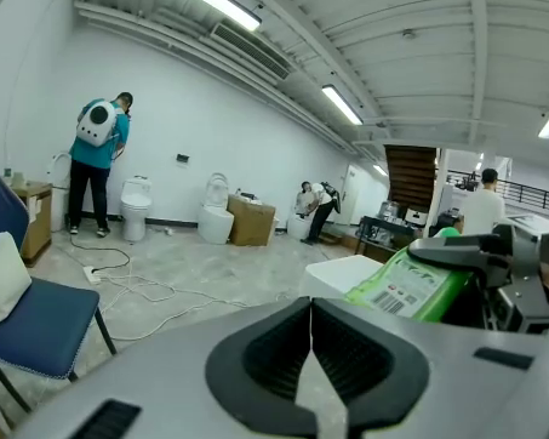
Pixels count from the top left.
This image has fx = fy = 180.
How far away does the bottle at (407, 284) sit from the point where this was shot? 0.160 m
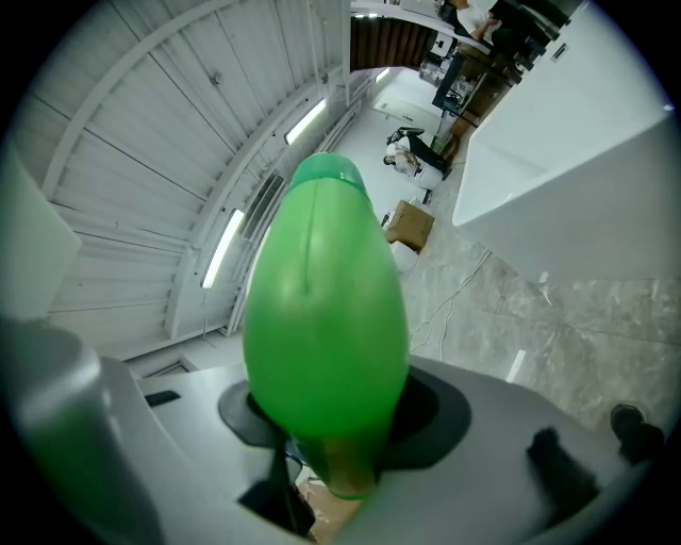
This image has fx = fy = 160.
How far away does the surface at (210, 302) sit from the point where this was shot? 2.475 m
